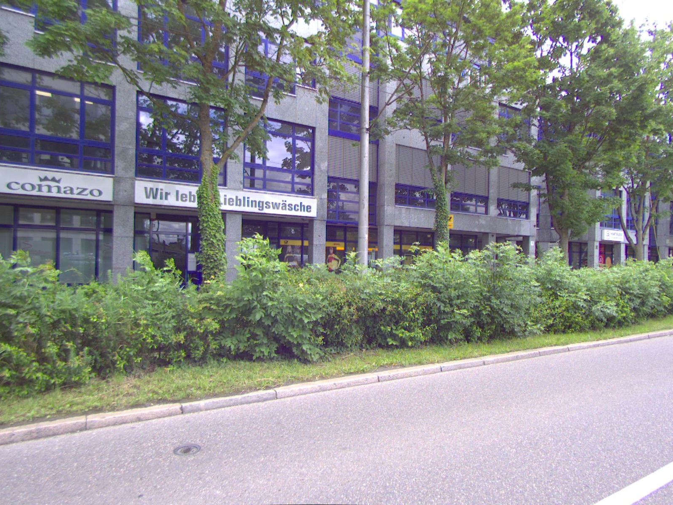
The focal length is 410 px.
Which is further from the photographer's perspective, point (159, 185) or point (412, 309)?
point (159, 185)

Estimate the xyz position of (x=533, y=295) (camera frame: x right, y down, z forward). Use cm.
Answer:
(418, 88, 903)

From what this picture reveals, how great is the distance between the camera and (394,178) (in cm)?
1977

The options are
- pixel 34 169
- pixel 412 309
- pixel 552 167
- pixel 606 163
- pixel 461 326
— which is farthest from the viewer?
pixel 606 163

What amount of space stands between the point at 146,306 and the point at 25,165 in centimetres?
1012

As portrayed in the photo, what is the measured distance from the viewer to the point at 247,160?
51.5 ft

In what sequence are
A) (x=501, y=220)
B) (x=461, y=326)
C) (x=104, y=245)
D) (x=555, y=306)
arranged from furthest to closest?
(x=501, y=220) → (x=104, y=245) → (x=555, y=306) → (x=461, y=326)

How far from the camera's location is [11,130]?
38.3ft

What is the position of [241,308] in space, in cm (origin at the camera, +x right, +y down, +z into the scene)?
(-132, 74, 565)

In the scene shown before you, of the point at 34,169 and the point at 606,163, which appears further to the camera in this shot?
the point at 606,163

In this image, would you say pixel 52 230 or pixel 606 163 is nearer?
pixel 52 230

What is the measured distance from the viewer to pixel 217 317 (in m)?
5.38

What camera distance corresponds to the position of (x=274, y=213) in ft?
53.4

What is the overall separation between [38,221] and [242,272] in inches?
504

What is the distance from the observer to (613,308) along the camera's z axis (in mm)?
10321

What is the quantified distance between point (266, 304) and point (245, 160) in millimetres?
11351

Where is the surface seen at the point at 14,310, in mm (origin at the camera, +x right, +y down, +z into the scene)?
(-3301, 573, 4089)

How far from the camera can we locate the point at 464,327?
7.84 meters

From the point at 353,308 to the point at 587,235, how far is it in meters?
29.1

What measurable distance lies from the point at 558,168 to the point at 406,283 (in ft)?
43.6

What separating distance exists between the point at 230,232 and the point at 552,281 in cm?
1050

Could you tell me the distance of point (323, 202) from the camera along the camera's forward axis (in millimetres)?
17400

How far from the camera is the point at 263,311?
17.7 feet
